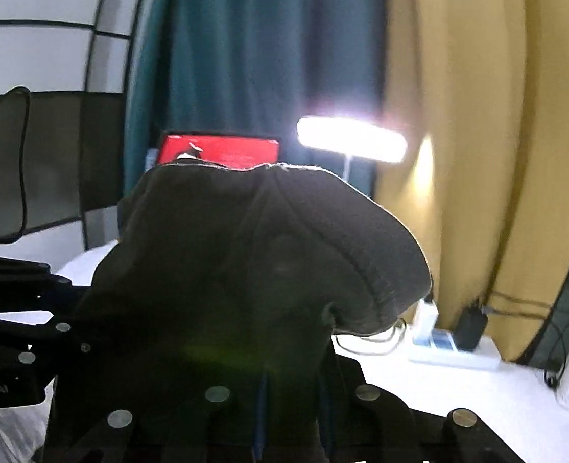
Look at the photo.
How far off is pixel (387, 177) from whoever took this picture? 480 mm
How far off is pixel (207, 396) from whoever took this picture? 79 mm
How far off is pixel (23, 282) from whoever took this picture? 128 mm
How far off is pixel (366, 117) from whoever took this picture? 452 mm
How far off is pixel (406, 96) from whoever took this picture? 400 mm
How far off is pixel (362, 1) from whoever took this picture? 375 mm
